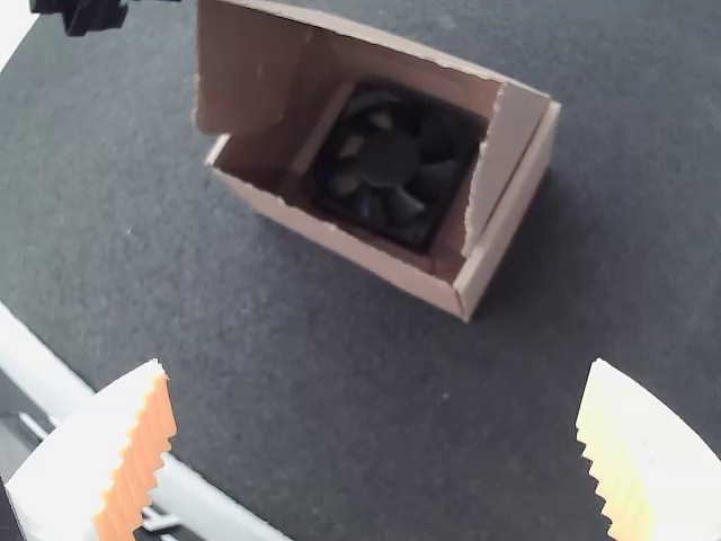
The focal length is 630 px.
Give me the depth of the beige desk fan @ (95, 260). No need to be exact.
I can't tell, because I don't see any beige desk fan.
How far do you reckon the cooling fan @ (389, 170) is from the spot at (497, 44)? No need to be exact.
About 15 centimetres.
